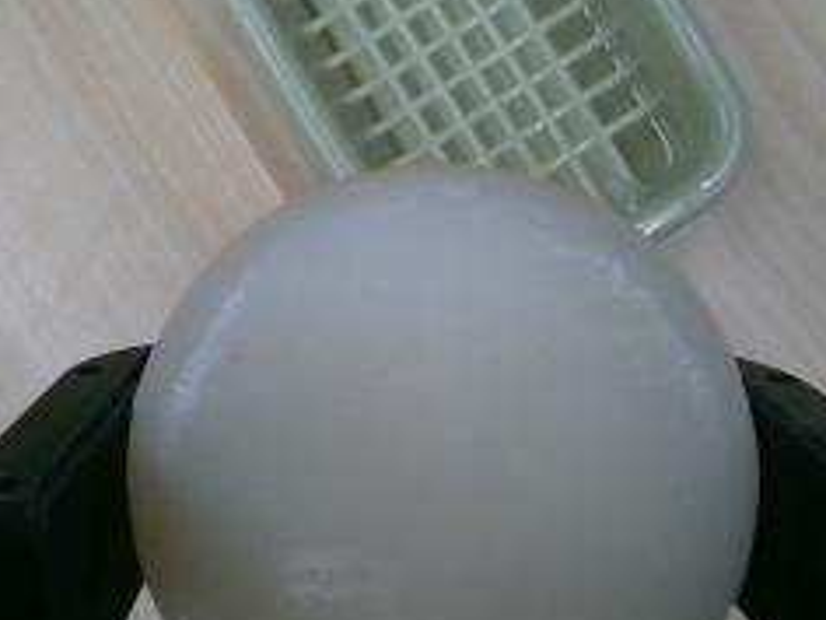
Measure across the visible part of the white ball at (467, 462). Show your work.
True size ~ 6.3 cm
Edge pixels: (131, 462), (754, 462)
Size in the image = 754 - 131 = 623 px
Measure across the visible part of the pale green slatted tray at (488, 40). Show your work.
True size ~ 9.9 cm
Edge pixels: (274, 77), (729, 77)
Size in the image = 729 - 274 = 455 px
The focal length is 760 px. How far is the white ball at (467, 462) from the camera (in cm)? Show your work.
Distance from the camera = focal length * true size / size in the image = 760 * 6.3 / 623 = 7.7 cm
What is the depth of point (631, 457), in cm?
7.2
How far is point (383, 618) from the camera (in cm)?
7.4
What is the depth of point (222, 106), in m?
0.199
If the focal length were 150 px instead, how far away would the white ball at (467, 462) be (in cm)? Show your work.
Distance from the camera = focal length * true size / size in the image = 150 * 6.3 / 623 = 1.5 cm
